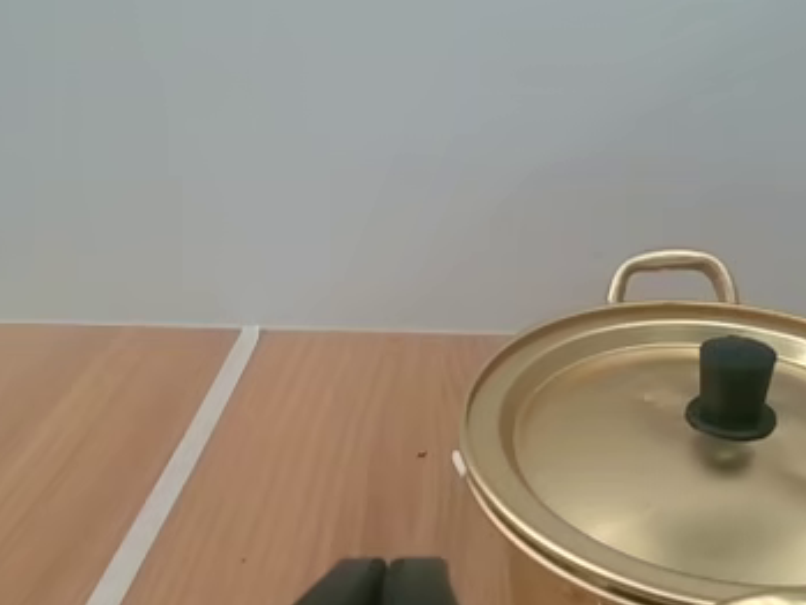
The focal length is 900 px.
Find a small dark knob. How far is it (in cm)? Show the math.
Location: (737, 368)
Endpoints: (732, 335), (732, 439)
Span in the image = 439 − 335 = 104 px
Actual span ≈ 3.2 cm
Depth = focal length × actual span ÷ span in the image = 900 × 3.2 ÷ 104 = 27.7 cm
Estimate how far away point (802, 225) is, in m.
0.461
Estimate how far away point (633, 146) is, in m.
0.444
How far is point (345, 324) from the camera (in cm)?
49.9
